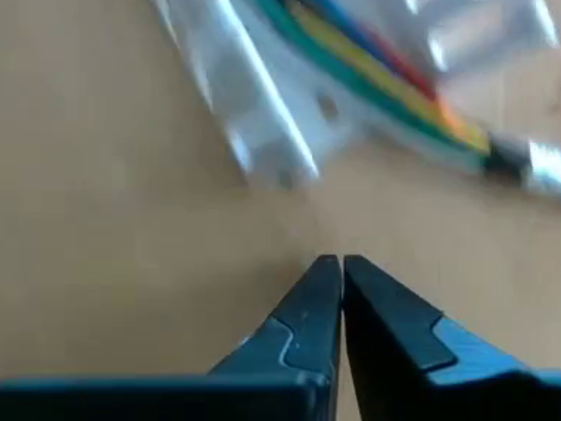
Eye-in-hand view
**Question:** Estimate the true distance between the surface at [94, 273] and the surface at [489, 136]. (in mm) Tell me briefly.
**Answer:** The estimated distance from the surface at [489, 136] to the surface at [94, 273] is 101 millimetres.

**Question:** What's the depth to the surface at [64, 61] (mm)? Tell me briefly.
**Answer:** The surface at [64, 61] sits 105 millimetres from the camera.

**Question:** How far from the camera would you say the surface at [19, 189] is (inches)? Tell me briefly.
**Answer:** In this image, the depth of the surface at [19, 189] is roughly 4.1 inches.

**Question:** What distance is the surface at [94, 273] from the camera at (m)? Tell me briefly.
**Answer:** Looking through the camera, the surface at [94, 273] is about 0.106 metres away.

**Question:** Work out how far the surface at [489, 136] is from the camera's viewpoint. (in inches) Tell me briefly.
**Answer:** The surface at [489, 136] lies at roughly 4.7 inches from the camera.

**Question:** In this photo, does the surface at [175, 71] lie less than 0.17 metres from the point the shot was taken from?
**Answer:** yes

